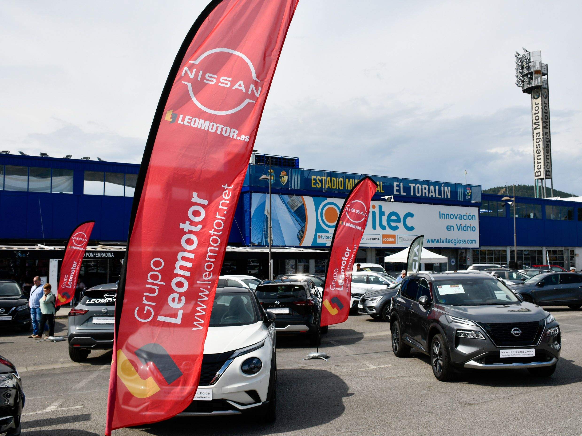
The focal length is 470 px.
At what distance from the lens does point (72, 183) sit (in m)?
31.0

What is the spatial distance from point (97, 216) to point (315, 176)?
55.6 feet

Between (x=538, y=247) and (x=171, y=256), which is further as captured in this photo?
(x=538, y=247)

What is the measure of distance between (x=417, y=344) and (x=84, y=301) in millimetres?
6682

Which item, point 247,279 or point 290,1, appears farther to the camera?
point 247,279

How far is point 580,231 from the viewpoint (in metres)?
57.2

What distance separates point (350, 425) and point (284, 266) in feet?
98.4

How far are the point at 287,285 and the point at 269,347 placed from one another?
231 inches

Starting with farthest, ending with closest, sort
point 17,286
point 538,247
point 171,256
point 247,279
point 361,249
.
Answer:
point 538,247 > point 361,249 > point 247,279 > point 17,286 > point 171,256

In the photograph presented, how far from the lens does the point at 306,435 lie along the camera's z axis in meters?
5.12

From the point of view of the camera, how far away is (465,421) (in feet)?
17.9

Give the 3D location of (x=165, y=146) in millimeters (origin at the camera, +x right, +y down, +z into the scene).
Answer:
(-1104, -630, 4149)

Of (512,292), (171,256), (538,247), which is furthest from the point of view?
(538,247)

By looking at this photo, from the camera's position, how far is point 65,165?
102 ft

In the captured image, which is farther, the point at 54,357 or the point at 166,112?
the point at 54,357

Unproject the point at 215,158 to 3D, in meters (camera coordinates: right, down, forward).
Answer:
(-0.69, -0.54, 4.26)

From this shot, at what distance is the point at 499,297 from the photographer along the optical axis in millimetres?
8237

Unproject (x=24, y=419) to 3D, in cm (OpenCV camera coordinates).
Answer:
(-328, 248, 584)

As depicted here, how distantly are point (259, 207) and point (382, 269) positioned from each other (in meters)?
11.4

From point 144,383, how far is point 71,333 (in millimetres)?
6153

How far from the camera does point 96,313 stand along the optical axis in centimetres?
943

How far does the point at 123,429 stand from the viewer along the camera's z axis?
5.62m

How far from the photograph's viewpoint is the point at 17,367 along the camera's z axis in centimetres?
925
